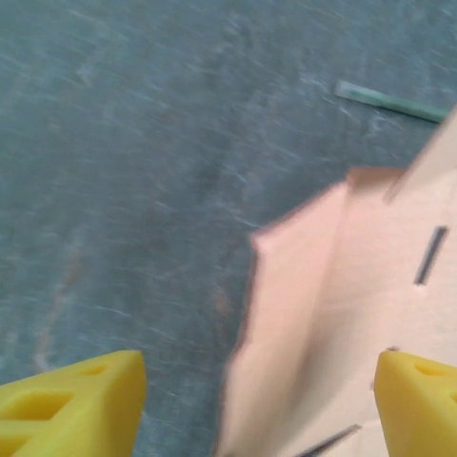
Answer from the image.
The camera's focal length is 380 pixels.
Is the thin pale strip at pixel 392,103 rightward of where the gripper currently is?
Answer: yes
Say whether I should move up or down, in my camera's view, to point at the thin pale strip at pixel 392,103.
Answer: up
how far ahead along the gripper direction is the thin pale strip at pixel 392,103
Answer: roughly 27.9 cm
